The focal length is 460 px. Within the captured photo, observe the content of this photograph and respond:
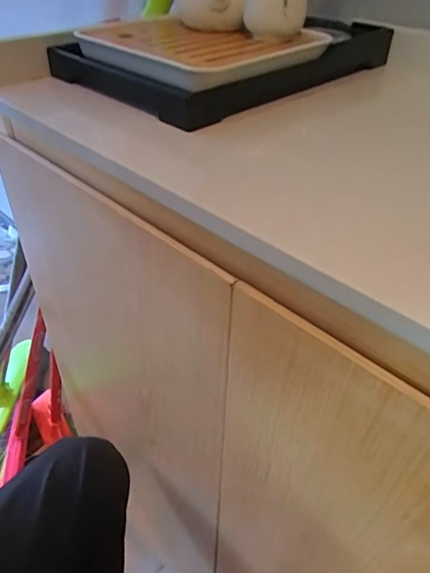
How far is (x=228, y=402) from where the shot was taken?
376mm

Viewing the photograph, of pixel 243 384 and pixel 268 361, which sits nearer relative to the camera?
pixel 268 361

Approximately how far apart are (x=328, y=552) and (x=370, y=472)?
12.9 centimetres

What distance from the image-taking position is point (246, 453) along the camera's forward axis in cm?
39.4

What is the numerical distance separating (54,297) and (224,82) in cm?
46.3

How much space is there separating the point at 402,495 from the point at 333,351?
96 millimetres

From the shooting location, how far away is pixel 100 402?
89.1 centimetres

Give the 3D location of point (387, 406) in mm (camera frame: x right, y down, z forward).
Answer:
(92, 64, 246)

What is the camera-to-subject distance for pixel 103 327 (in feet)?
2.518

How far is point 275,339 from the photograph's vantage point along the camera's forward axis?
0.951 ft

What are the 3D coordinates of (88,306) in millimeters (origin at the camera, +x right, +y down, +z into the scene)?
(-201, 32, 732)

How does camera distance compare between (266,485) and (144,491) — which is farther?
(144,491)

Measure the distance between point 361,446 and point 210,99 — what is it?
301 mm

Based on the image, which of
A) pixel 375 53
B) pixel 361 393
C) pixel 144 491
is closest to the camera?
pixel 361 393

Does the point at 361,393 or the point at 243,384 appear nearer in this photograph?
the point at 361,393

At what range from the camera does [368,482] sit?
28.8cm

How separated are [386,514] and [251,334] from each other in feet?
0.459

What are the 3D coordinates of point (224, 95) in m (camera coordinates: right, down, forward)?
(0.009, -0.169, 0.408)

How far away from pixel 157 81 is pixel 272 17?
0.448ft

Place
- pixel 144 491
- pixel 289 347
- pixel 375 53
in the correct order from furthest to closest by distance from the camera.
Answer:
pixel 144 491
pixel 375 53
pixel 289 347

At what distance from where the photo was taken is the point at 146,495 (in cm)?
84.5

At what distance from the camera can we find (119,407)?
0.889m

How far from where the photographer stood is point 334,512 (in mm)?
331
